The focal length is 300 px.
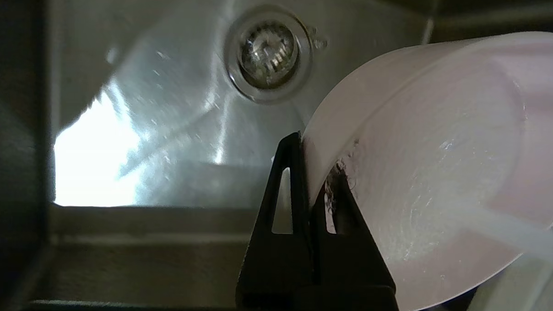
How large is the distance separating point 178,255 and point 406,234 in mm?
301

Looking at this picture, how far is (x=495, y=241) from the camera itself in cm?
15.2

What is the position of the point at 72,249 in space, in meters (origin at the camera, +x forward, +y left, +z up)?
(0.345, 0.241, -0.111)

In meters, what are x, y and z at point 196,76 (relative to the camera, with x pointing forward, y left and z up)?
(0.351, 0.095, 0.093)

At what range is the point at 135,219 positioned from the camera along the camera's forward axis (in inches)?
14.52

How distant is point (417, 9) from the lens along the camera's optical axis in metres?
0.404

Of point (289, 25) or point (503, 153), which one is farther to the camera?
point (289, 25)

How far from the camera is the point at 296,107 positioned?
0.411 meters

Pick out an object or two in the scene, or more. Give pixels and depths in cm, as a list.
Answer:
- steel sink [161, 127]: 35.1 cm
- drain strainer [268, 50]: 37.0 cm
- pale pink bowl [436, 172]: 15.7 cm

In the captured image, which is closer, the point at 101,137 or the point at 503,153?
the point at 503,153

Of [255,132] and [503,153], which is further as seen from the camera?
[255,132]

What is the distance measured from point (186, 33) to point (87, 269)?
0.288 meters

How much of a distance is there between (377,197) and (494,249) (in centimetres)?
6.3

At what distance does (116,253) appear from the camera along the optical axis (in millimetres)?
356

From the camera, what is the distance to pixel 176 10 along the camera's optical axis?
1.062ft

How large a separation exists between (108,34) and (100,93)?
0.061 meters

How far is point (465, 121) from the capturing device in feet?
0.472

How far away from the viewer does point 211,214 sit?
40.6 centimetres
